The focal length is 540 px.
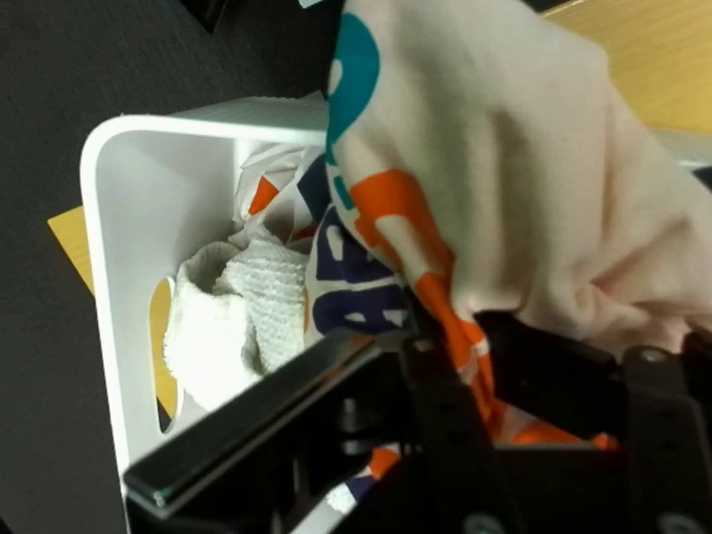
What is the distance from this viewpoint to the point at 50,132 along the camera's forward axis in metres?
1.28

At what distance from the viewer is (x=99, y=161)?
0.23 meters

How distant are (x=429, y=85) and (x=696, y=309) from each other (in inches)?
3.51

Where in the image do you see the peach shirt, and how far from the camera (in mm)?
(535,170), 133 mm

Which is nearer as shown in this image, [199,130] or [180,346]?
[199,130]

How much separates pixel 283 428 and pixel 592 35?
31.1cm

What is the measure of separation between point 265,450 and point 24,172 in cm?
149.1

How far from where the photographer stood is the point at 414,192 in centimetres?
14.9

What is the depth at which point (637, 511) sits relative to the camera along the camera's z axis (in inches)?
2.81

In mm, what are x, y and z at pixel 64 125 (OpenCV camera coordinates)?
(-675, -328, 1267)

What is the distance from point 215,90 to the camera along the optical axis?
1.19 m

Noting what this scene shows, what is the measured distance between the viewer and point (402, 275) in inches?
6.17

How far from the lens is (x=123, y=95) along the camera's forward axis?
3.994 feet

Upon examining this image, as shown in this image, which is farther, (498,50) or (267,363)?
(267,363)

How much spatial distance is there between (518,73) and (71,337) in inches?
64.53

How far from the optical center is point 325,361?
0.12 meters

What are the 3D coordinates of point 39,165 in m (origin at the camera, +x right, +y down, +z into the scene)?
(-0.762, -0.246, 1.317)

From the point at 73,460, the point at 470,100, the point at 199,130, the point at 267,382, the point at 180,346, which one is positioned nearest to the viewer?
the point at 267,382
